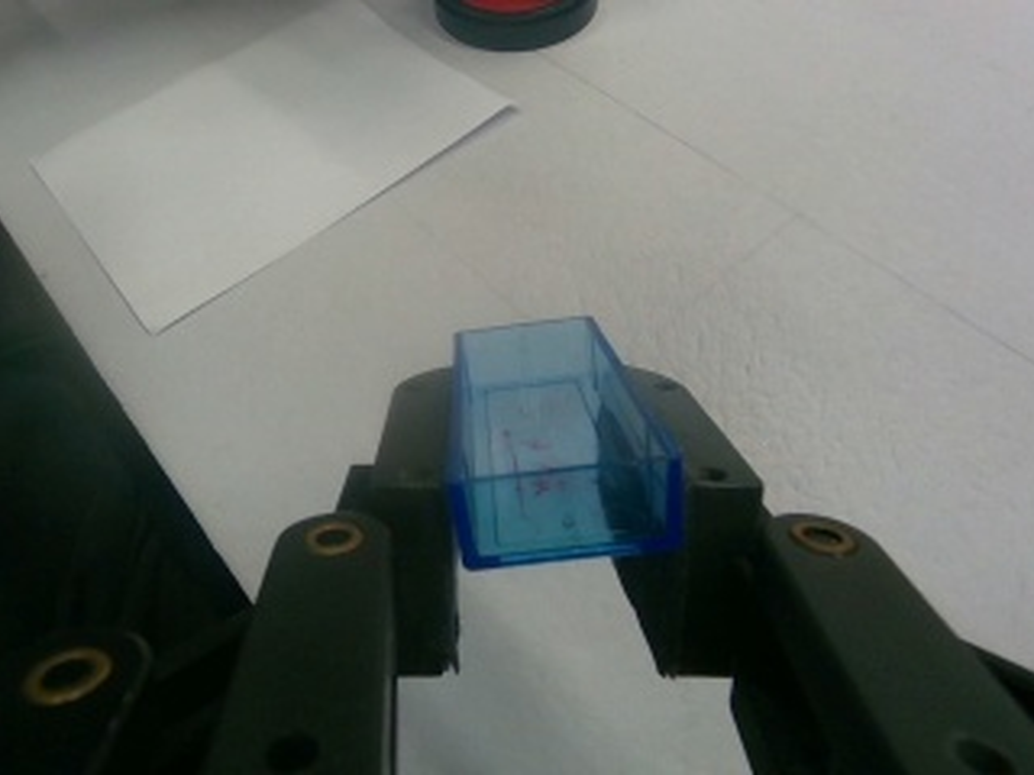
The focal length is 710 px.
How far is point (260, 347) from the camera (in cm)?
21.4
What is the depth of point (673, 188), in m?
0.235
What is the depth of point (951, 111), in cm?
24.5
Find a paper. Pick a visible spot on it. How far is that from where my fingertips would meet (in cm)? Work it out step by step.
Where the fingertips would meet: pixel (526, 427), depth ≈ 11.2 cm
Paper: pixel (218, 172), depth ≈ 25.5 cm
Ahead = object depth - fingertip depth = 25.5 - 11.2 = 14.3 cm
Right of the fingertips ≈ -10.1 cm
Down from the fingertips ≈ -8.4 cm
Straight-line distance = √(ahead² + right² + down²) = √(14.3² + (-10.1)² + (-8.4)²) = 19.4 cm
